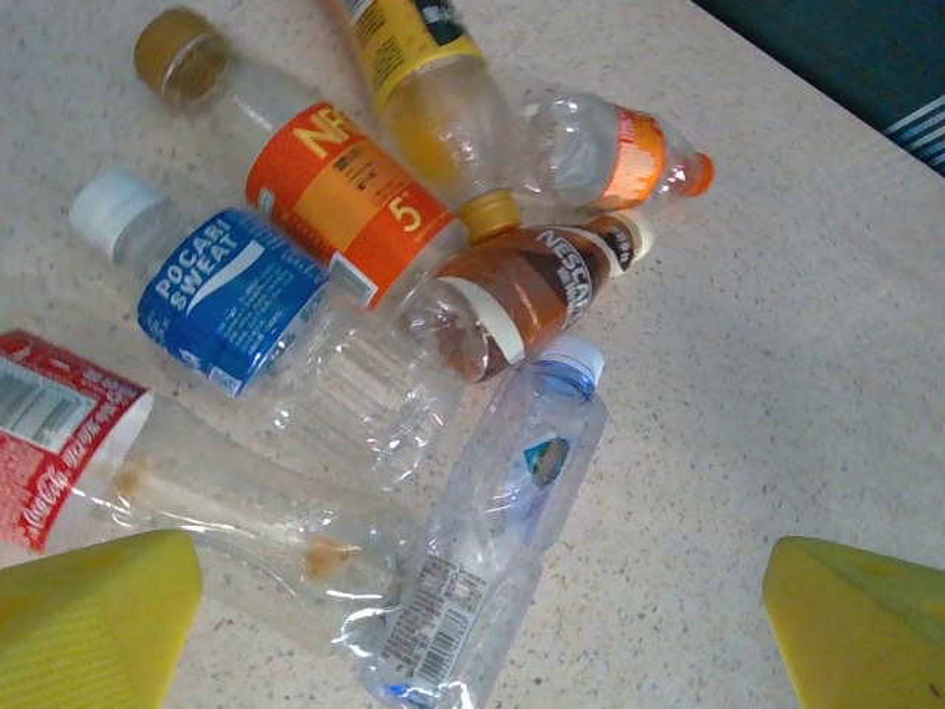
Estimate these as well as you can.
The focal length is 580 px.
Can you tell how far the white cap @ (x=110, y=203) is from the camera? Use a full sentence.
The white cap @ (x=110, y=203) is at a depth of 20.7 centimeters.
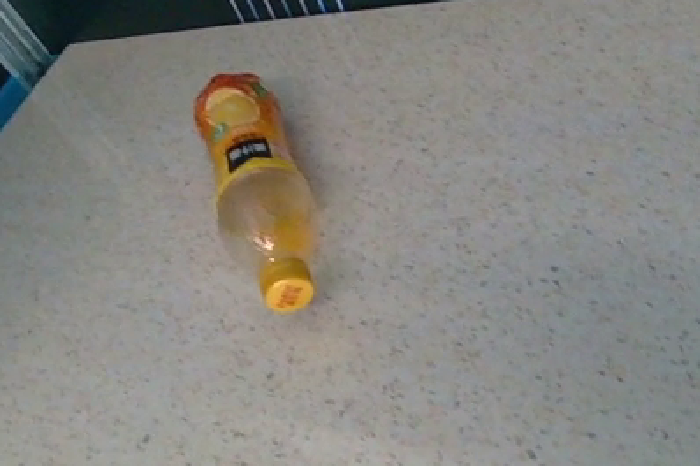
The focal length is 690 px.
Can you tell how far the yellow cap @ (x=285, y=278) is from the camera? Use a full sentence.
The yellow cap @ (x=285, y=278) is at a depth of 38.5 centimeters.
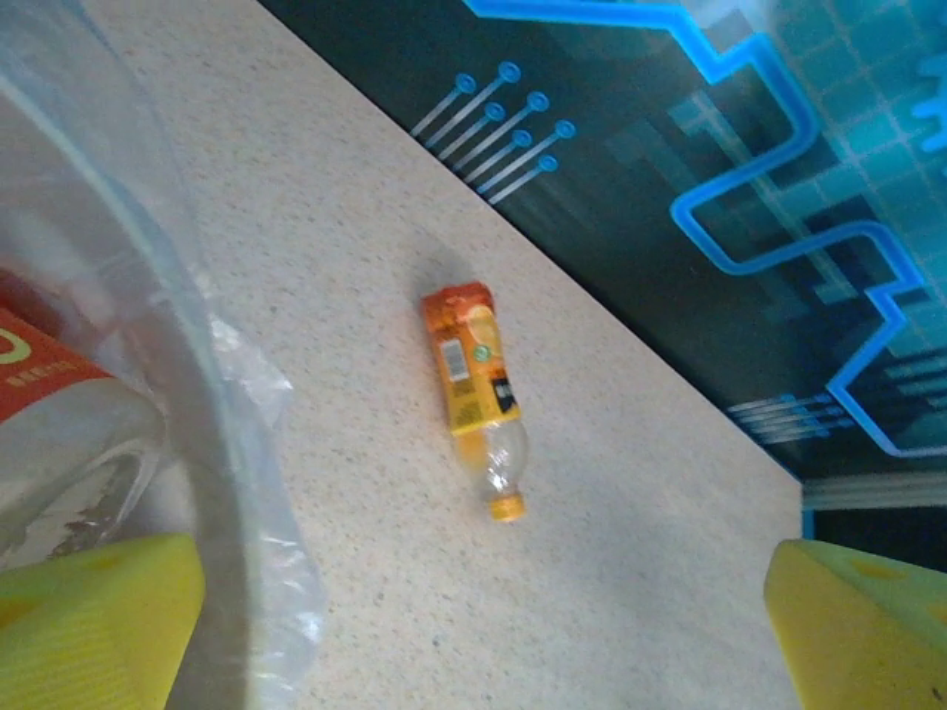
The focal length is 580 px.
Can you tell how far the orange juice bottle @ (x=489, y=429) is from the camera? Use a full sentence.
The orange juice bottle @ (x=489, y=429) is at a depth of 47.5 centimeters.
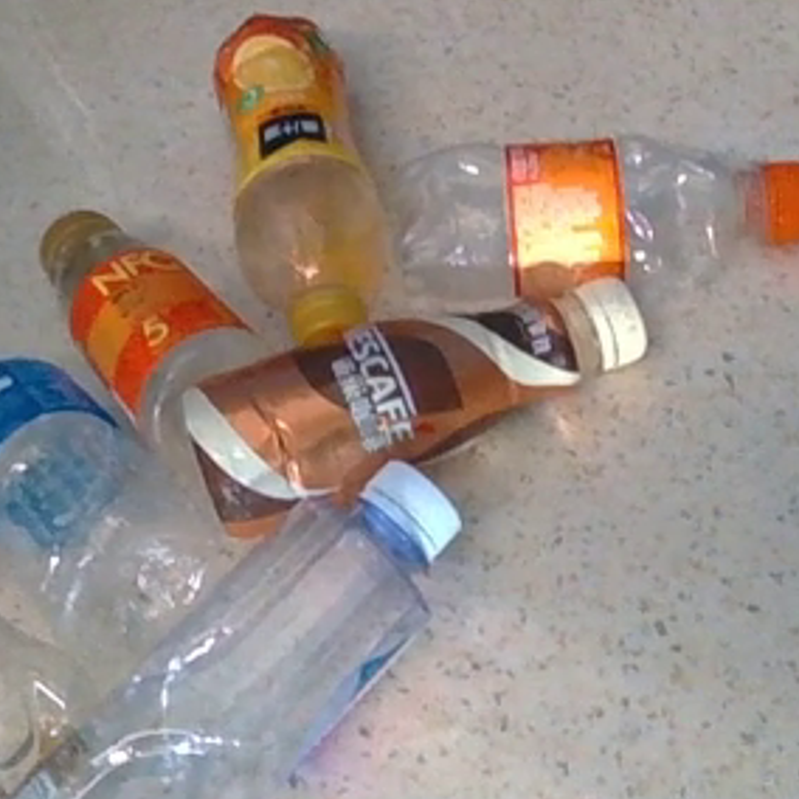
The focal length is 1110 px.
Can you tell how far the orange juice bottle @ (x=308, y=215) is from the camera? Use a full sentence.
The orange juice bottle @ (x=308, y=215) is at a depth of 44.0 centimeters.
